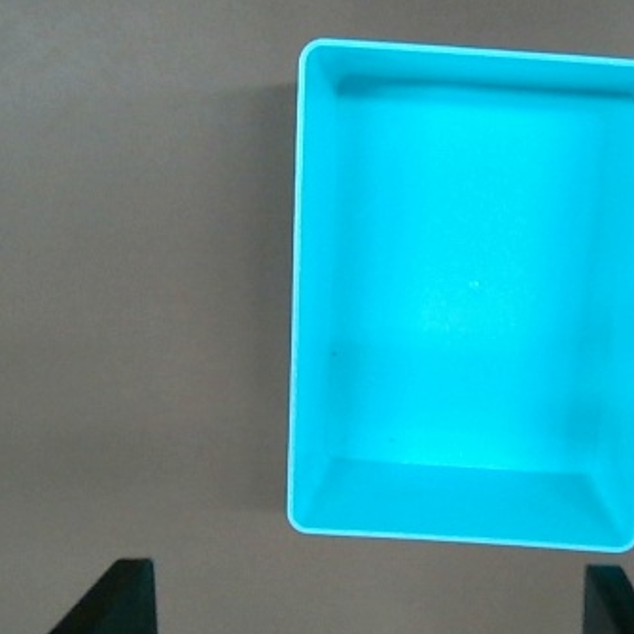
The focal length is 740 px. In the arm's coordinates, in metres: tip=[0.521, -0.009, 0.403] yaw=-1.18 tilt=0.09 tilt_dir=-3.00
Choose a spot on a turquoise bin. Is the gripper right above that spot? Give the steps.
Turquoise bin: pixel (493, 197)
Spot straight below the gripper: (416, 289)
Offset right in the image ~ 0.057 m
Offset up in the image ~ 0.066 m
Image right, in the arm's axes = (cos(yaw), sin(yaw)) = (cos(-1.18), sin(-1.18)) = (0.381, -0.925)
Image up, in the arm's axes = (-sin(yaw), cos(yaw)) = (0.925, 0.381)
Move = offset right * image right + offset up * image up = 0.057 * (0.381, -0.925) + 0.066 * (0.925, 0.381) = (0.083, -0.028) m
Goal = tip + move = (0.521, -0.009) + (0.083, -0.028) = (0.604, -0.037) m
Distance to move = sqrt(0.083**2 + (-0.028)**2) = 0.088 m
Lined up (within 0.02 m)? 0.088 >= 0.02, so no
